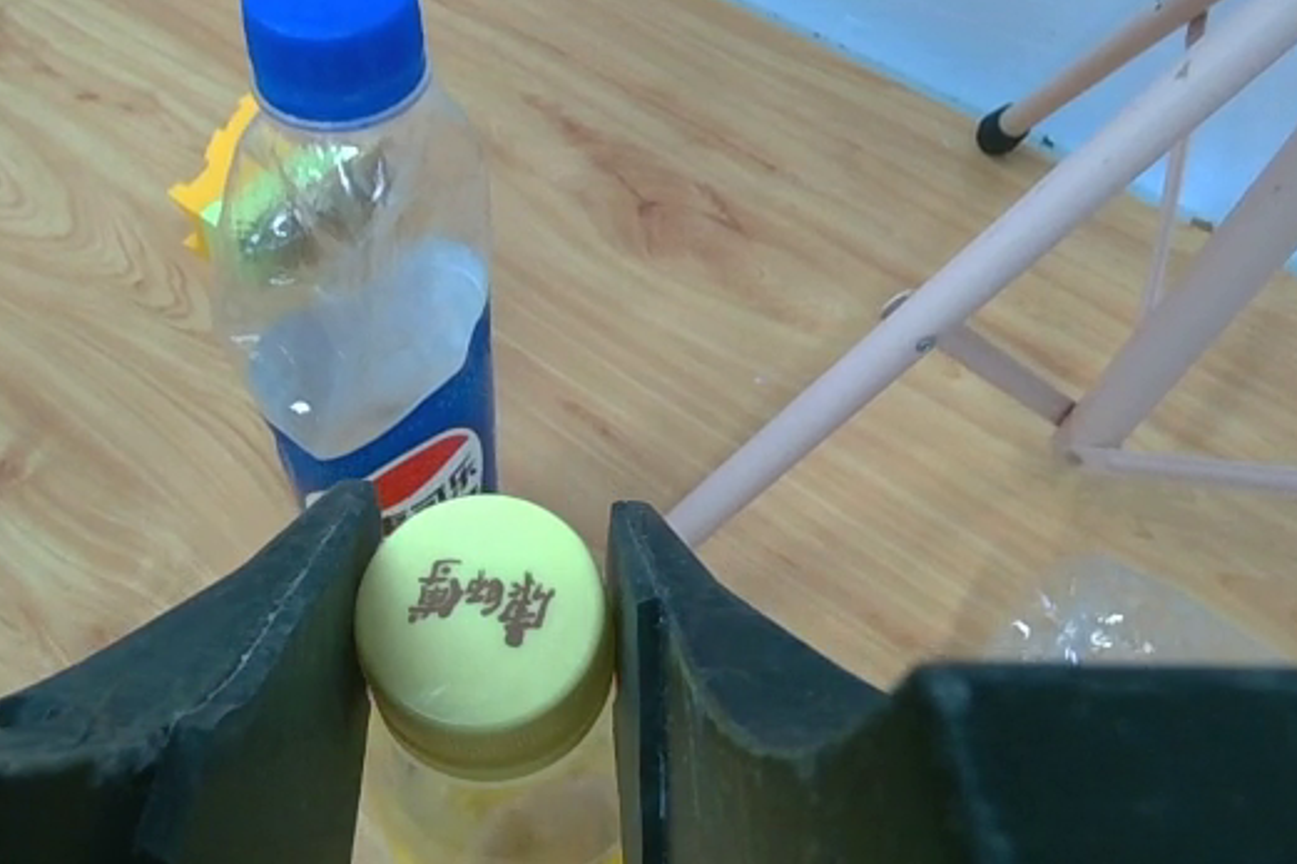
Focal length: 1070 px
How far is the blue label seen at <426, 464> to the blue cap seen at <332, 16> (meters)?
0.113 metres

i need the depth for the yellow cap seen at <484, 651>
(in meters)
0.118 metres

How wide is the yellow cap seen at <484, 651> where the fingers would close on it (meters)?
0.028 metres

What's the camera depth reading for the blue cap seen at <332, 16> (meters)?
0.173 metres

